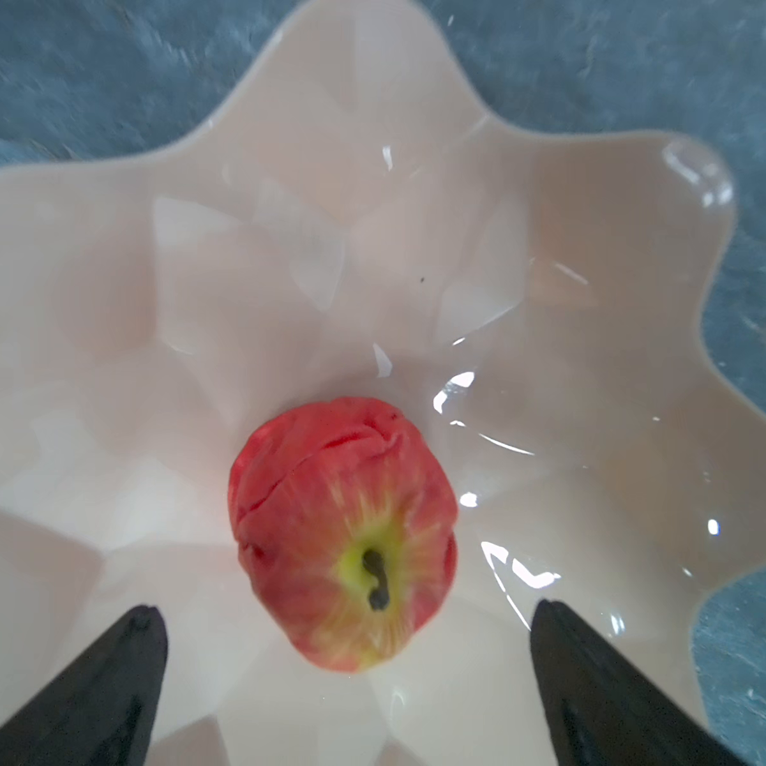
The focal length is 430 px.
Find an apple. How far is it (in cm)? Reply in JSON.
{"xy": [341, 496], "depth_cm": 10.6}
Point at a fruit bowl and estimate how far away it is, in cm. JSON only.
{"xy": [358, 243], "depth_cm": 14.0}
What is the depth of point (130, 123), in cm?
14.7
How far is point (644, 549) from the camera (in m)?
0.154
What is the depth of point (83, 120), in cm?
14.5
